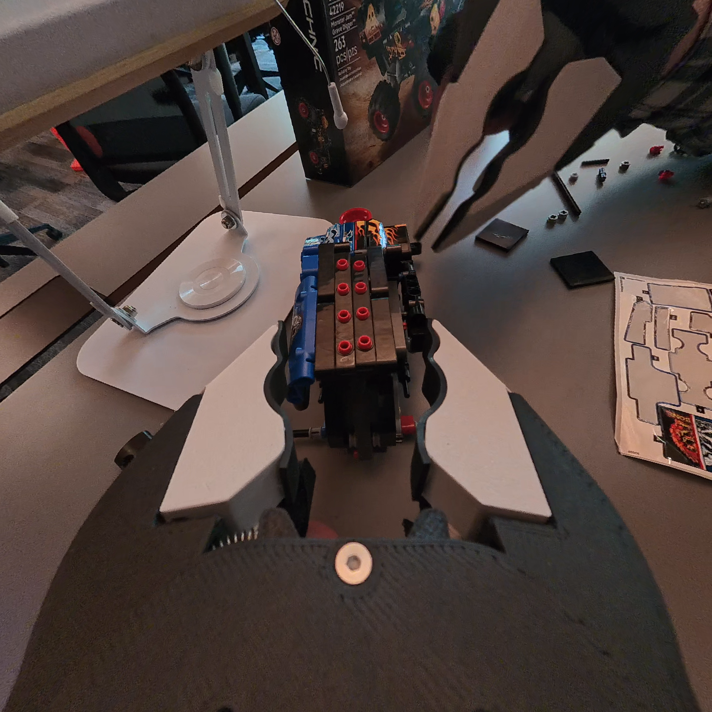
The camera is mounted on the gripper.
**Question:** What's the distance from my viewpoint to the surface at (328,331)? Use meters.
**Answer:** 0.125 meters

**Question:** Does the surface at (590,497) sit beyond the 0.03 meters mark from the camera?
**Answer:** Yes

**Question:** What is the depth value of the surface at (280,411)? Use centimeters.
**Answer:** 8.8 centimeters

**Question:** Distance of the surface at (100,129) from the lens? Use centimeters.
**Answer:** 86.8 centimeters

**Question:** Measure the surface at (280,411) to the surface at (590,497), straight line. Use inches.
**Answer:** 3.0 inches

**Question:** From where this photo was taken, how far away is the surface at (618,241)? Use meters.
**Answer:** 0.243 meters

